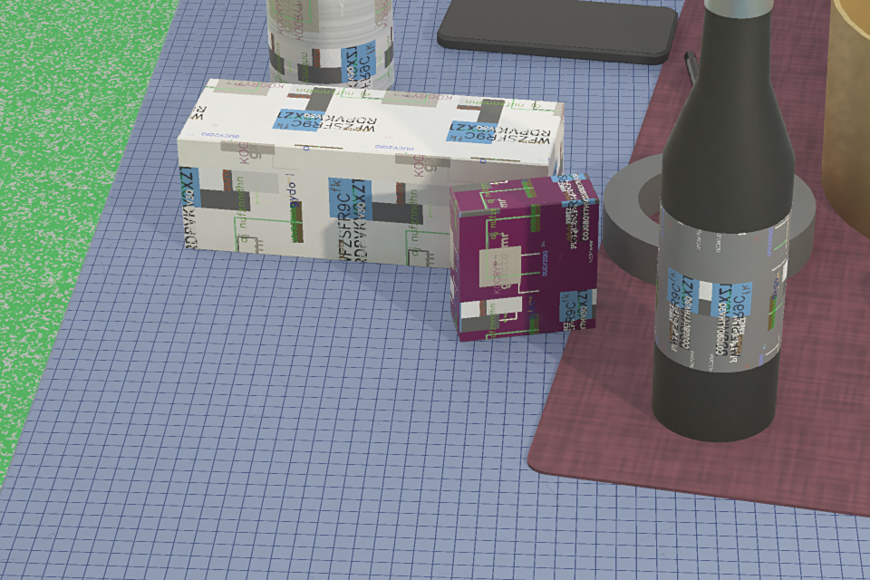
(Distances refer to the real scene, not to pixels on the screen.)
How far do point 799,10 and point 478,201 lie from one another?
17.09 inches

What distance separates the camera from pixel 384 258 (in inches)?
50.16

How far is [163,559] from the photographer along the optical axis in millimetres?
1066

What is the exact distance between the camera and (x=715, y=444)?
1132mm

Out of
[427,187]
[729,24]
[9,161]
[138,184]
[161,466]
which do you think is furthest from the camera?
[9,161]

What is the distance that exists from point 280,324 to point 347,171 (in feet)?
0.292

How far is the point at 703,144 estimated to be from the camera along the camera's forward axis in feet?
3.478

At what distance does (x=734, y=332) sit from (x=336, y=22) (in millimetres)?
386

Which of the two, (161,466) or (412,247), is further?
(412,247)

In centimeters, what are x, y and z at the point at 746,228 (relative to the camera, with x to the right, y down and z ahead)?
(13.9, -2.7, 107.2)

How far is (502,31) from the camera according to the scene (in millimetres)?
1490

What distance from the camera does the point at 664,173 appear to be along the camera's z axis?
1.084 meters

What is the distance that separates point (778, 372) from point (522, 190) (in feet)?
0.512

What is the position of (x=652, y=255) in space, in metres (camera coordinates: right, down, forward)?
(0.113, -0.018, 1.244)

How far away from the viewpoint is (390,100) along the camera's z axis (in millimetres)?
1289

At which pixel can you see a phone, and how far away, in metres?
[561, 29], 1.492 metres

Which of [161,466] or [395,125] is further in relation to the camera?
[395,125]

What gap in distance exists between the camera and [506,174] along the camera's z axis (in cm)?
123.4
